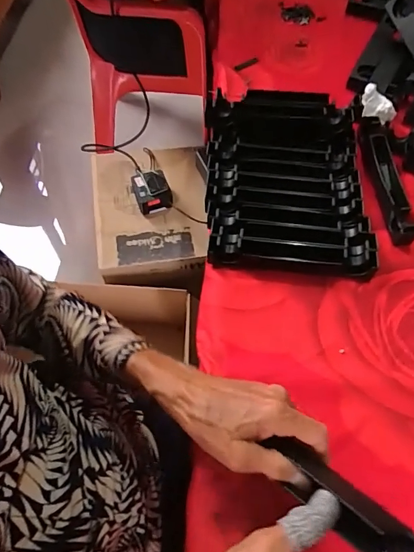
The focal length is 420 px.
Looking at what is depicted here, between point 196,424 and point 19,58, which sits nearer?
point 196,424

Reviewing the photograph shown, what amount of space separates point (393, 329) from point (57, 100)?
1508 mm

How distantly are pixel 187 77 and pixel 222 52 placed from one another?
166 mm

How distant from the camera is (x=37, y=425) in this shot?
0.35 metres

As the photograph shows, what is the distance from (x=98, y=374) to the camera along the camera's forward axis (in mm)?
425

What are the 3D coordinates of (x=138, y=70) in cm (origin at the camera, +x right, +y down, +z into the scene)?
(-15.0, -45.0, 90.2)

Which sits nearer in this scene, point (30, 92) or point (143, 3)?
point (143, 3)

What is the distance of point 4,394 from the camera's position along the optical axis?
0.33 meters

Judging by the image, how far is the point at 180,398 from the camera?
1.167 ft

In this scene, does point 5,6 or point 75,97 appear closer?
point 5,6

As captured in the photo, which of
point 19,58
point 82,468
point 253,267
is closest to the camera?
point 82,468

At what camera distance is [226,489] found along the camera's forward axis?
39.2cm

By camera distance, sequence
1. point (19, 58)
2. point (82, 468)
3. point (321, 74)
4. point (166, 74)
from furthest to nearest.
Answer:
point (19, 58) → point (166, 74) → point (321, 74) → point (82, 468)

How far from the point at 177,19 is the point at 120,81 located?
0.748 ft

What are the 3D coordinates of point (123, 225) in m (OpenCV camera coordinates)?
(-0.178, -0.107, 0.892)

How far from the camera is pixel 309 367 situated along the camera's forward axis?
453 millimetres

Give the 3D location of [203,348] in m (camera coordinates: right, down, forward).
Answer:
(-0.004, 0.080, 0.471)

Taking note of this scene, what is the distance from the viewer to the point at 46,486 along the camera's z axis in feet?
1.15

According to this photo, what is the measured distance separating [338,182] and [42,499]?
0.48 metres

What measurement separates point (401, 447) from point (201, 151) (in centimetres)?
72.4

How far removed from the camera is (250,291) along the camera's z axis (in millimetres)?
489

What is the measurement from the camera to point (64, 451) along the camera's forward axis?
14.65 inches

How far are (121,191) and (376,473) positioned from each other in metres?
0.75
